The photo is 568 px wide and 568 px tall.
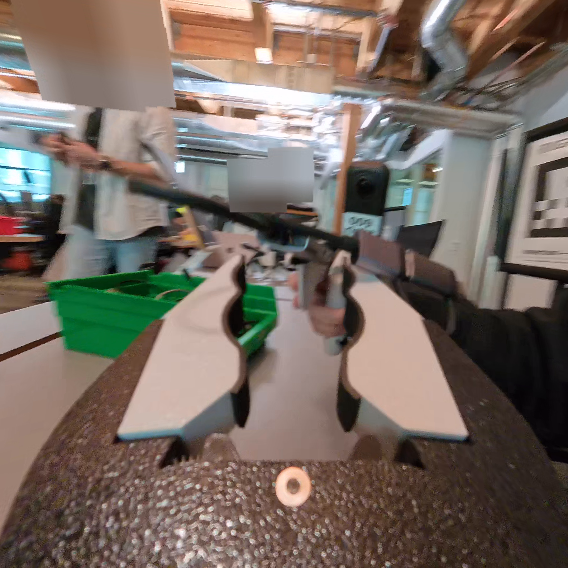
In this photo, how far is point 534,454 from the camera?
0.183 feet

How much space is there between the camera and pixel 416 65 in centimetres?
350.7

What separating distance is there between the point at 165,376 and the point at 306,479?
44 mm

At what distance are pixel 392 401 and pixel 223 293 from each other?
0.067 metres

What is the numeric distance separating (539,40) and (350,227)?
4.001 m

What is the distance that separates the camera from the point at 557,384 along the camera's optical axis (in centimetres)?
28.2

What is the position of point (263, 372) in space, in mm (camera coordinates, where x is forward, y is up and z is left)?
(427, -130, 29)

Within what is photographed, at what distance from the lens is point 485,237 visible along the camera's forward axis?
357.6 centimetres

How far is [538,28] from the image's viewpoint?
268.9cm

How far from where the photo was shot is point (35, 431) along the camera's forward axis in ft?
0.893

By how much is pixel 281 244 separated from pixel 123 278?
0.524 meters

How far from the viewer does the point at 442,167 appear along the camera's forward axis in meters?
3.748

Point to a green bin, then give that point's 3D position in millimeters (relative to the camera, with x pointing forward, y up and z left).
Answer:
(100,317), at (415, -47, 256)

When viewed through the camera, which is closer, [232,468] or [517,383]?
[232,468]

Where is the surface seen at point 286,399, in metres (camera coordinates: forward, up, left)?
(0.356, -0.143, -0.004)

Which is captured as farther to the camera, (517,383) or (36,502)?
(517,383)

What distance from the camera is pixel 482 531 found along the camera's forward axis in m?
0.043
